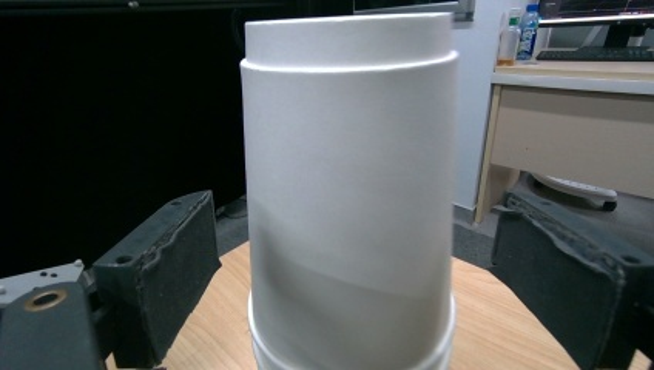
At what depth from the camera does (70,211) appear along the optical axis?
1.141 metres

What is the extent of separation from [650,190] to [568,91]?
0.440m

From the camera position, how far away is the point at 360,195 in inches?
3.62

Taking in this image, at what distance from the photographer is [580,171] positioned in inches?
50.68

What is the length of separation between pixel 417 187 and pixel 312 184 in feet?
0.098

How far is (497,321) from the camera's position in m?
0.424

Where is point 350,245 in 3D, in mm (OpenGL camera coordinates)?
(7, -18, -97)

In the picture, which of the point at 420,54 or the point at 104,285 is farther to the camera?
the point at 420,54

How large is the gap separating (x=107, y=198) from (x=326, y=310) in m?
1.366

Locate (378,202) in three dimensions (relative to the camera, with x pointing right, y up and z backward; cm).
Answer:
(1.4, -0.5, -9.3)

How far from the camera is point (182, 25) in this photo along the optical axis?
1194mm

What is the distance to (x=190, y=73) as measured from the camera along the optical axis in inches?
50.47

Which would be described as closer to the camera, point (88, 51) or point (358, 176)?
point (358, 176)

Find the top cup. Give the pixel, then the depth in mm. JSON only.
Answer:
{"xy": [349, 43], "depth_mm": 81}

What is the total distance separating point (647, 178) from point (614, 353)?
152.6 centimetres

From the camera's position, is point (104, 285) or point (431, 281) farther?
point (431, 281)

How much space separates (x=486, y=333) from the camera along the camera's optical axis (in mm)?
409

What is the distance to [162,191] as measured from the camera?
136.1cm
